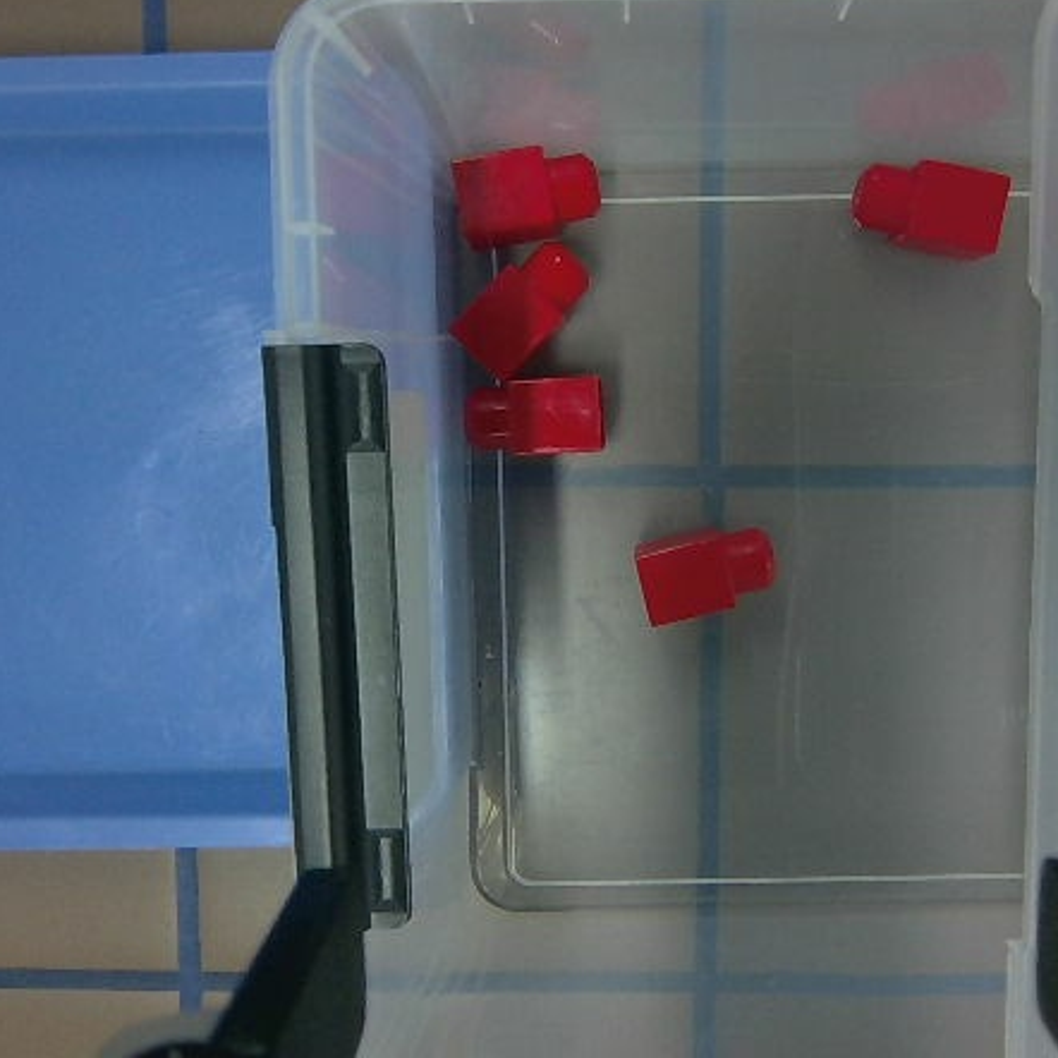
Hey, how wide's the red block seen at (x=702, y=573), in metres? 0.034 m
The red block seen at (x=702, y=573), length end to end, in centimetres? 5.7 cm
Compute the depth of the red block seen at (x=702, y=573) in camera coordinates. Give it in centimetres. 45.4 cm
